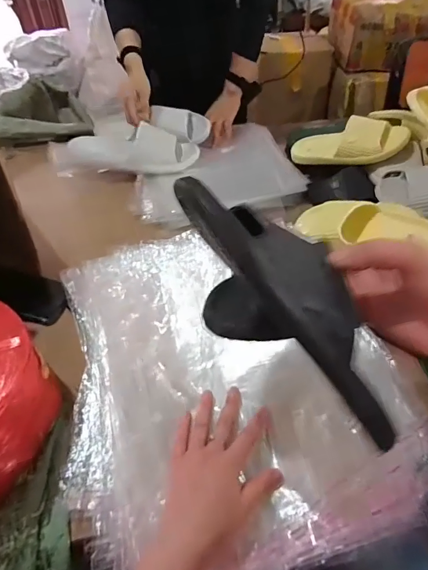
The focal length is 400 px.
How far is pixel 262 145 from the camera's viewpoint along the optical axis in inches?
39.61

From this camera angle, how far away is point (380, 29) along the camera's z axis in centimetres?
221.8

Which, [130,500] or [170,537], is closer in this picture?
[170,537]

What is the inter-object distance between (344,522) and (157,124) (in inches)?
36.33

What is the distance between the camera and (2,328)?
0.507 m

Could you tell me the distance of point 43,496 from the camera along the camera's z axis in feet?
1.570

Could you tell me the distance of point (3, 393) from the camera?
449mm

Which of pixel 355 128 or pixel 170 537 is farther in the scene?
pixel 355 128

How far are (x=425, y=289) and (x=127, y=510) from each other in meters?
0.369

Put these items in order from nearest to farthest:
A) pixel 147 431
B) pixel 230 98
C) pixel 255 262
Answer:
1. pixel 255 262
2. pixel 147 431
3. pixel 230 98

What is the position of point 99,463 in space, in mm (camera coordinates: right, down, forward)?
(-129, 203, 500)

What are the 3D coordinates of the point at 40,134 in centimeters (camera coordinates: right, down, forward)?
(-45.8, -40.5, 109.9)

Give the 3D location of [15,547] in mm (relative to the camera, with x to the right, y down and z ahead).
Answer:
(-193, 257, 445)

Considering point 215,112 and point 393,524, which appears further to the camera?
point 215,112

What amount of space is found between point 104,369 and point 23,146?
0.828 metres

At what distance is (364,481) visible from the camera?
1.384ft

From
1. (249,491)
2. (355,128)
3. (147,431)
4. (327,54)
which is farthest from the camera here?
(327,54)

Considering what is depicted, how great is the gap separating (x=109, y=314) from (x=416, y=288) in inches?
15.29

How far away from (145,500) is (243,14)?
1.132 metres

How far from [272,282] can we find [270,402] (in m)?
0.298

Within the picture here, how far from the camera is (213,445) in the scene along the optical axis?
18.01 inches

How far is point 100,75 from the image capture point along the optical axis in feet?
8.171

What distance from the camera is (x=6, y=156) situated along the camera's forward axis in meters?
1.047
